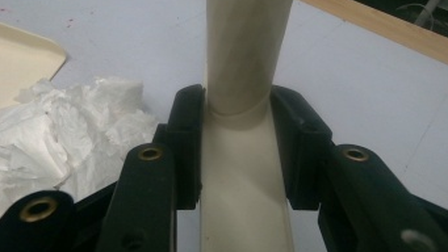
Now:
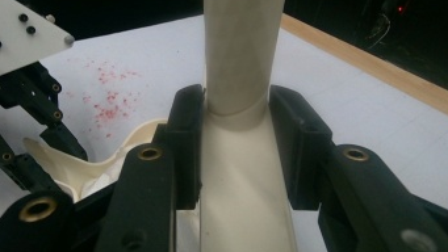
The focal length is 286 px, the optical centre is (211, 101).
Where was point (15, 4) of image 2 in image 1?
out of view
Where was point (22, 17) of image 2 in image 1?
out of view
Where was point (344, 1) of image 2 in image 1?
out of view
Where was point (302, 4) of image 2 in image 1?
out of view
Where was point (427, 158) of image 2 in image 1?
[310, 56]
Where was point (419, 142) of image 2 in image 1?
[305, 43]
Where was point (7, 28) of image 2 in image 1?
out of view
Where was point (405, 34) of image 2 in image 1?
out of view
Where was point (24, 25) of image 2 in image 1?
out of view
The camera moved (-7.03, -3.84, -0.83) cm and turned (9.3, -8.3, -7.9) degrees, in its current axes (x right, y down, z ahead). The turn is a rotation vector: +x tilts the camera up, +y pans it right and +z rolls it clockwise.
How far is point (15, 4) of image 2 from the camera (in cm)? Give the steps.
In image 1: out of view, so can't triangulate
Depth by eye ≈ 15.3 cm
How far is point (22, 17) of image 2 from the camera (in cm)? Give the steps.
In image 1: out of view, so can't triangulate
Depth by eye ≈ 15.5 cm
